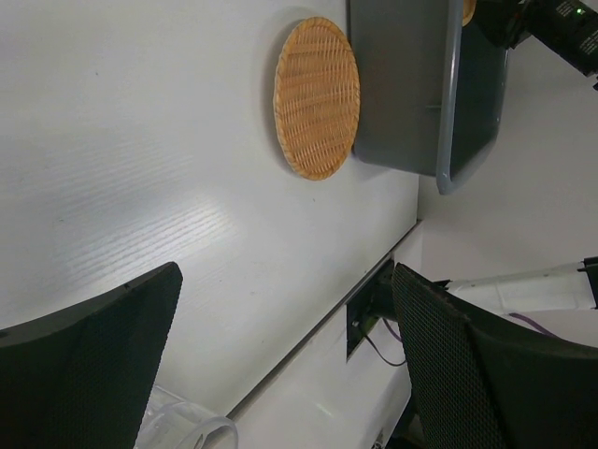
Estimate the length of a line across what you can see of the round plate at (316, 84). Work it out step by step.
Real size ≈ 17.3 cm
Opposite edges: (316, 18), (316, 180)
Size in pixels = 180 − 18 = 162 px
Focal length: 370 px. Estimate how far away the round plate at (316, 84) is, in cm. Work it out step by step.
Distance from the camera = focal length × real size ÷ size in pixels = 370 × 17.3 ÷ 162 = 39.5 cm
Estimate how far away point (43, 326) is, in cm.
8.2
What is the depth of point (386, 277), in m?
0.73
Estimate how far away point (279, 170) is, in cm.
41.6
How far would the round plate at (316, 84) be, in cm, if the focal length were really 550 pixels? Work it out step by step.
Distance from the camera = focal length × real size ÷ size in pixels = 550 × 17.3 ÷ 162 = 58.7 cm
